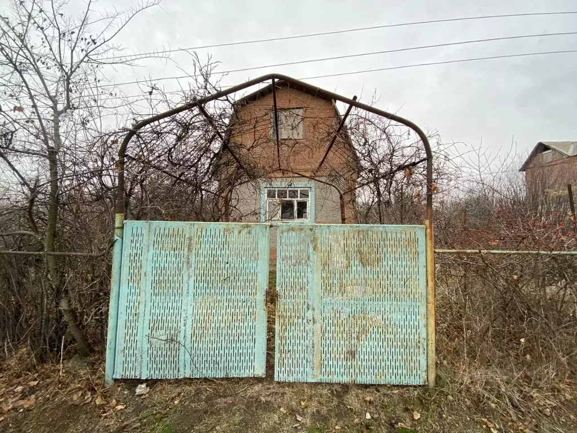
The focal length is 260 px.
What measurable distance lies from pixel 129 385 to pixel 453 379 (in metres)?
3.29

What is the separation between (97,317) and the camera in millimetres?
2930

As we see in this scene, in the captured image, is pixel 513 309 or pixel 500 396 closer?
pixel 500 396

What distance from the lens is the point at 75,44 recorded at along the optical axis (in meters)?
3.17

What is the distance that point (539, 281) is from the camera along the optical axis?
2975 millimetres

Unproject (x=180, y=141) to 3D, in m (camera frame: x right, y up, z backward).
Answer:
(-1.35, 0.94, -3.22)

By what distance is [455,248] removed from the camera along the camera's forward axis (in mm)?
3908

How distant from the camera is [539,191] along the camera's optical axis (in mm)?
9531

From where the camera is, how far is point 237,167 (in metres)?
4.80

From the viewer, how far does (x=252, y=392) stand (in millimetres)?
2531

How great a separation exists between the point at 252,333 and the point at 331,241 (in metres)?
1.22

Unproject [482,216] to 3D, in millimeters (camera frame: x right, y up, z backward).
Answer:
(6028, 9, -8008)

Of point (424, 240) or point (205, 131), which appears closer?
point (424, 240)

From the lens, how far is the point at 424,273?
102 inches

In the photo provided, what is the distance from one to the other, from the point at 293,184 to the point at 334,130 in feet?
15.0

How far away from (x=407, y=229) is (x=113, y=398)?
331 centimetres

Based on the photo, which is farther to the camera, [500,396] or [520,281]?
[520,281]

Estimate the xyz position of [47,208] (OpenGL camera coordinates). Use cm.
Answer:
(-286, 9, -304)

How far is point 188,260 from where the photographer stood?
8.54ft

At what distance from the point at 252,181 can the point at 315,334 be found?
138 inches

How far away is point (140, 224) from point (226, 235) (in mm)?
891
